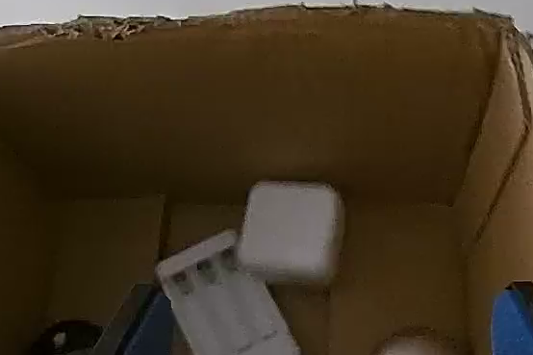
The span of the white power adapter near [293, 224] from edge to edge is 48mm.
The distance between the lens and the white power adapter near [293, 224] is 275mm.
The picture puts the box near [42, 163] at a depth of 281mm.
